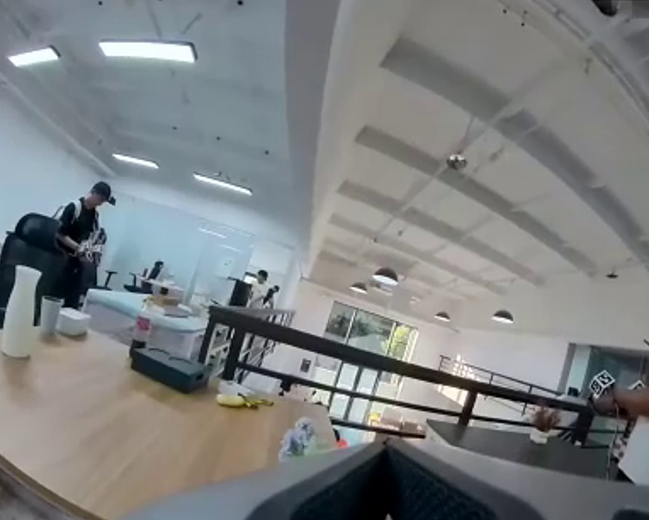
Identify the one closer to the camera: the spot at <310, 133> or the spot at <306, 169>.
the spot at <310, 133>
Identify the one closer to the camera: the spot at <226, 213> or the spot at <223, 463>.
the spot at <223, 463>
Identify the one closer to the camera: the spot at <505, 162> or the spot at <228, 400>.
the spot at <228, 400>
What distance separates the spot at <231, 128> from the camera?
4.54 m
